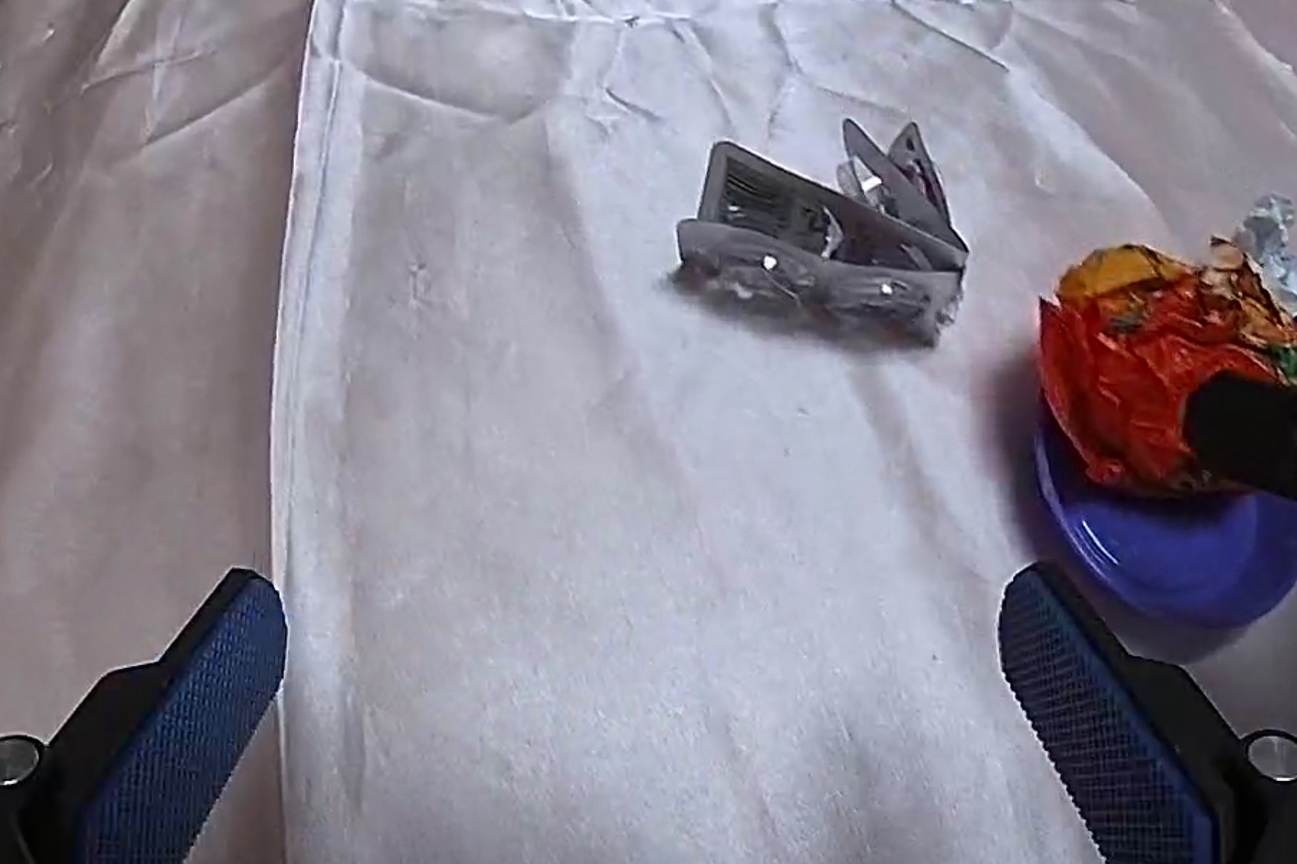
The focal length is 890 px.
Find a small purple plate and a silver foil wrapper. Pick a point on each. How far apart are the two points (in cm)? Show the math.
Small purple plate: pixel (1178, 565), depth ~ 16.3 cm
Silver foil wrapper: pixel (817, 262), depth ~ 18.3 cm
Gap across the image ~ 10.4 cm
Depth gap = 18.3 - 16.3 = 2.0 cm
Distance = sqrt(gap across the image**2 + depth gap**2) = sqrt(10.4**2 + 2.0**2) = 10.6 cm
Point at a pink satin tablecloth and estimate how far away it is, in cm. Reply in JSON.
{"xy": [503, 522], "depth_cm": 17.0}
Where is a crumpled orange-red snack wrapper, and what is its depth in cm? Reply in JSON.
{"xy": [1134, 364], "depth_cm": 15.6}
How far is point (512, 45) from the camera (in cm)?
25.3
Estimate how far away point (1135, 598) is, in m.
0.16
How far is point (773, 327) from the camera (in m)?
0.20
